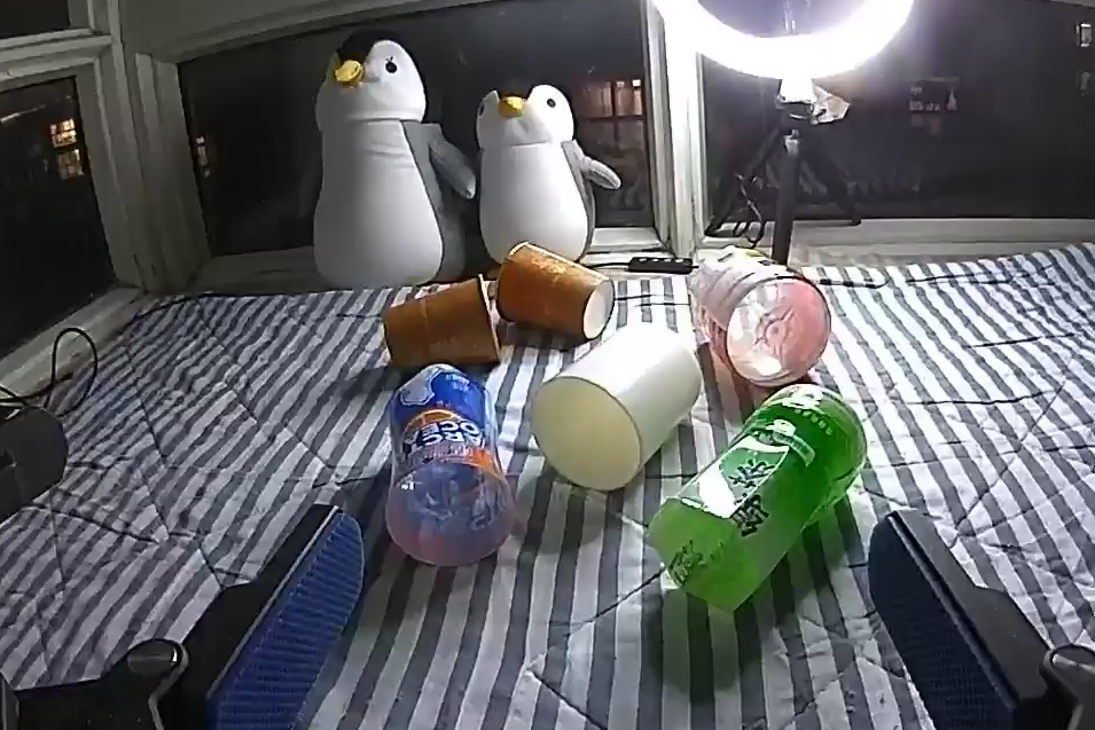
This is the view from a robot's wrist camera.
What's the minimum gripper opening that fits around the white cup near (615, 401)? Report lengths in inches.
Close to 2.7 in.
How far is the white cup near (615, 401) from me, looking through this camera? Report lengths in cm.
Depth: 38.6 cm.
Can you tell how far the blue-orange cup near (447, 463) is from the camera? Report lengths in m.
Somewhere near 0.340 m.
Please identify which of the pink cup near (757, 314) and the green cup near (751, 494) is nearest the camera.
The green cup is closer.
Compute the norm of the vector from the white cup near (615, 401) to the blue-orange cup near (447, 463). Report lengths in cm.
I'd say 9.9 cm.
